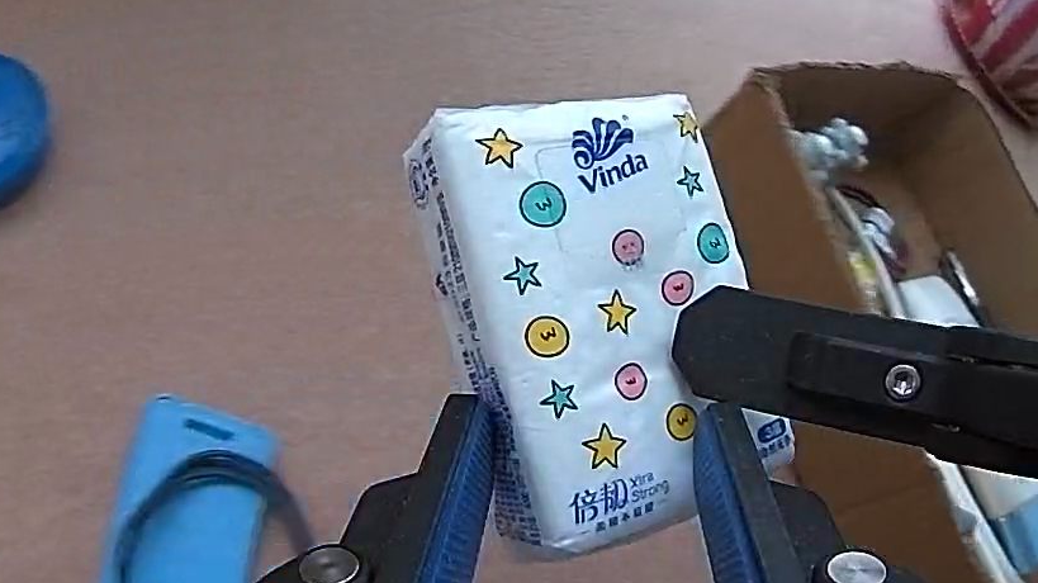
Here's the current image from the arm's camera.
How wide does the tissue pack @ <574, 226> measure? Answer: I'd estimate 4.8 centimeters.
What depth would a depth sensor at the camera report for the tissue pack @ <574, 226>? Answer: It's 11.5 centimeters away.
